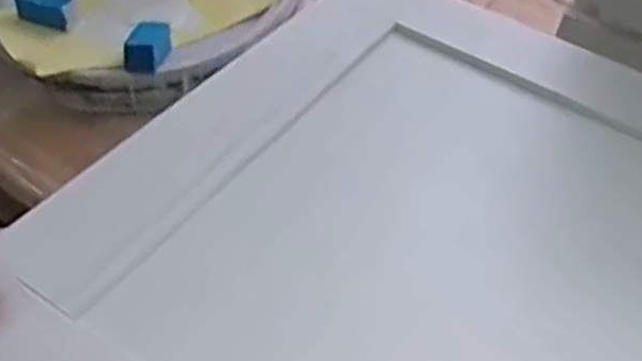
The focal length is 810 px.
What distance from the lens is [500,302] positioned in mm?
415

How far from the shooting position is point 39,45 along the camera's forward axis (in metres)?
0.669

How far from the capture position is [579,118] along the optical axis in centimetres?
41.1

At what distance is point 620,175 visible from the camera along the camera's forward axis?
0.408 metres

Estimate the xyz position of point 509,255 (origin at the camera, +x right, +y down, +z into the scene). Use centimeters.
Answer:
(9.4, 3.6, 41.4)

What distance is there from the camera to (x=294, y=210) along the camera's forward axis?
0.391 m

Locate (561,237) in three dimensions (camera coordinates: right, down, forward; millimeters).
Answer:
(119, 27, 410)

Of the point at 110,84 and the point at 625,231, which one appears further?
the point at 110,84

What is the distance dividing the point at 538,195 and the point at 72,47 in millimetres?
419

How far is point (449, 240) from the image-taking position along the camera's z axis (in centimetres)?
41.3

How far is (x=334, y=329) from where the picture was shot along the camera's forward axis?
411mm

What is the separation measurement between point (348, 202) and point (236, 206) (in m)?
0.056

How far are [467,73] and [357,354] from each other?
0.151 metres

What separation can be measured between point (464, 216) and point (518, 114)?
2.30 inches

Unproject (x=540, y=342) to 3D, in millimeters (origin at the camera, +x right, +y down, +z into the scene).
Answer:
(108, 78, 413)

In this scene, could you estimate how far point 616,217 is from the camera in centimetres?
40.8

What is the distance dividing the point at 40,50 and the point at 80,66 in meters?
0.046

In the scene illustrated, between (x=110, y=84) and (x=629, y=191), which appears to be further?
(x=110, y=84)

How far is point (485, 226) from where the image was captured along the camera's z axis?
0.413 metres

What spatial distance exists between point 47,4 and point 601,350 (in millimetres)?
497
